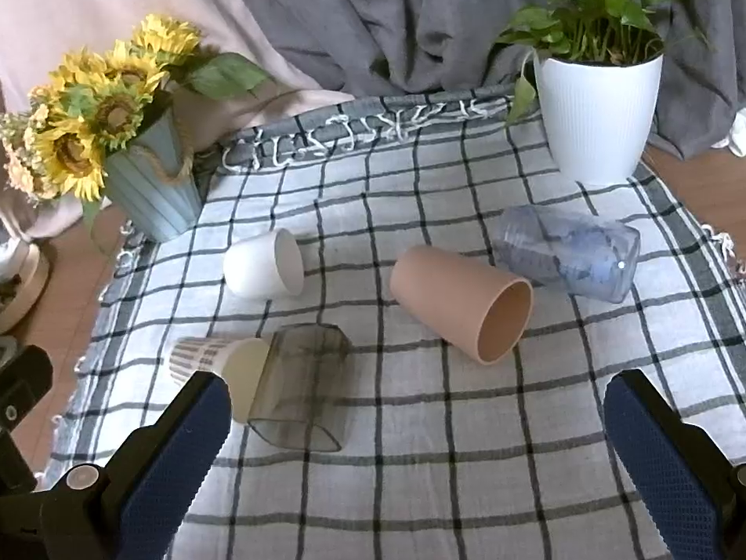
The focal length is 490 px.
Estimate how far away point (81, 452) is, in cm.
37.8
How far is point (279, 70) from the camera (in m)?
0.658
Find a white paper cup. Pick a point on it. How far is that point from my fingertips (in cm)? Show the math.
Where the fingertips would meet: pixel (420, 373), depth ≈ 12.9 cm
White paper cup: pixel (262, 268), depth ≈ 44.6 cm
Ahead = object depth − fingertip depth = 44.6 − 12.9 = 31.7 cm
Right of the fingertips ≈ -14.7 cm
Down from the fingertips ≈ -0.9 cm
Straight-line distance = √(ahead² + right² + down²) = √(31.7² + (-14.7)² + (-0.9)²) = 35.0 cm
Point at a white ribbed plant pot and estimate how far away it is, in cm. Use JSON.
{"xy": [598, 109], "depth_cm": 44.7}
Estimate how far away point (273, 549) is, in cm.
30.2
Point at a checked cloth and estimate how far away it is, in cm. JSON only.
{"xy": [476, 516], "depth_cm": 30.2}
